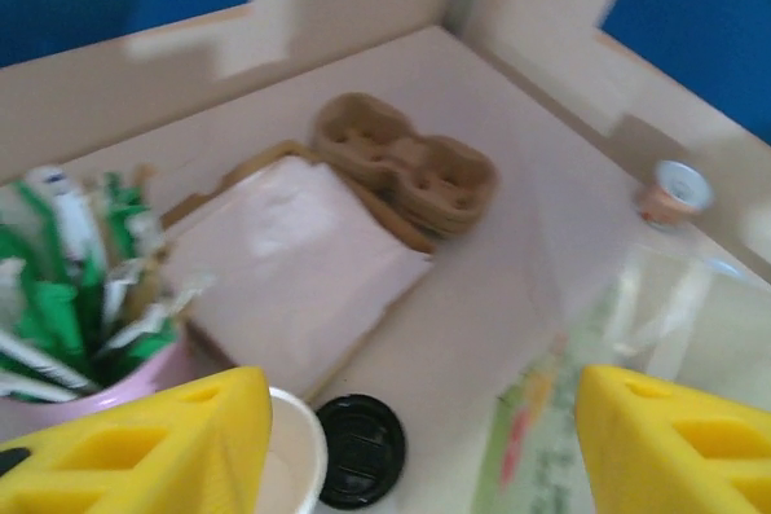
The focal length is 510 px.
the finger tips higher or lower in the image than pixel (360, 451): higher
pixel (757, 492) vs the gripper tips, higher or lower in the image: lower
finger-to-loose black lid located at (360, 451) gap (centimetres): 38.4
